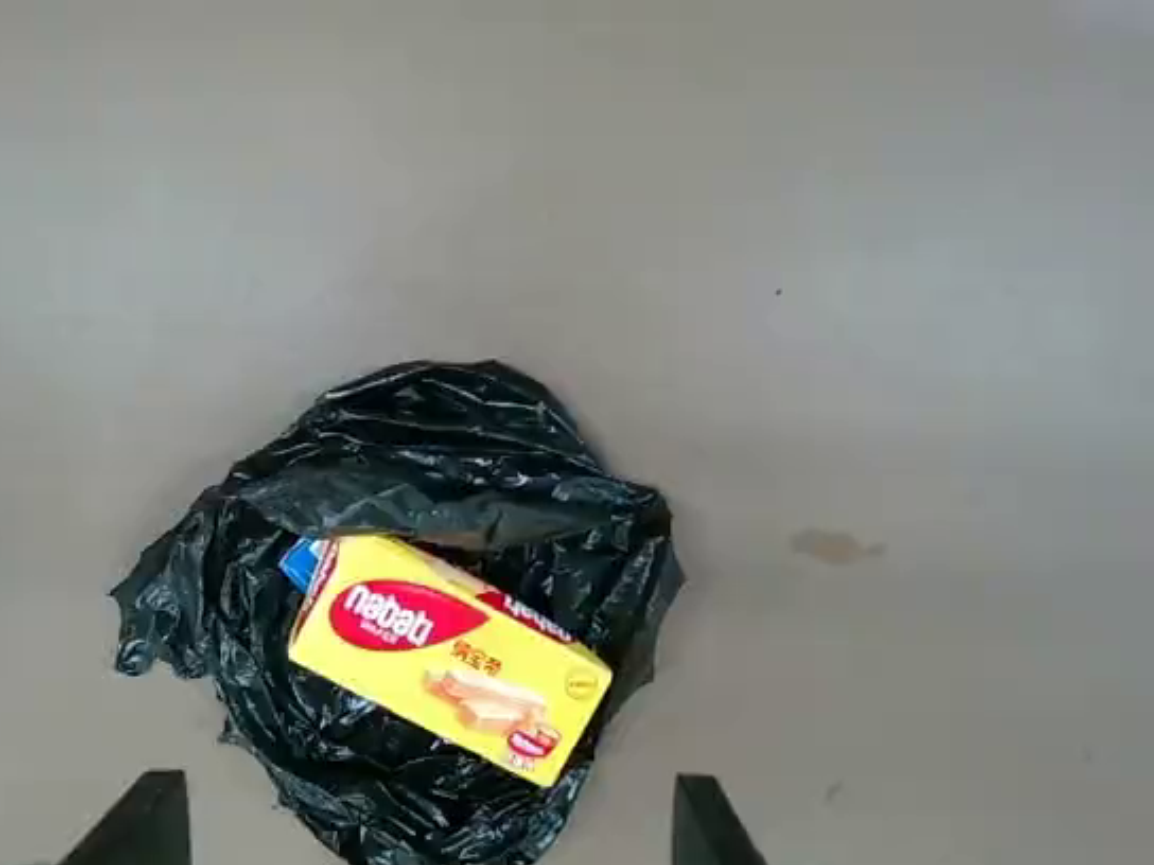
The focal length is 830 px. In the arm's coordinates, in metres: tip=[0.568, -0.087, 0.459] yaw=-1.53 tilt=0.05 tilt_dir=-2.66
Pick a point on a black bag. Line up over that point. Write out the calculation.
Black bag: pixel (463, 461)
Going straight down, the gripper lands at: (462, 511)
Error right in the image ~ -0.001 m
Error up in the image ~ 0.020 m
Image right, in the arm's axes = (cos(yaw), sin(yaw)) = (cos(-1.53), sin(-1.53)) = (0.041, -0.999)
Image up, in the arm's axes = (-sin(yaw), cos(yaw)) = (0.999, 0.041)
Move = error right * image right + error up * image up = -0.001 * (0.041, -0.999) + 0.020 * (0.999, 0.041) = (0.020, 0.002) m
New position = tip + move = (0.568, -0.087) + (0.020, 0.002) = (0.588, -0.085) m
Distance to move = sqrt(0.020**2 + 0.002**2) = 0.02010 m
Lined up before the move (within 0.02 m)? 0.02010 >= 0.02, so no
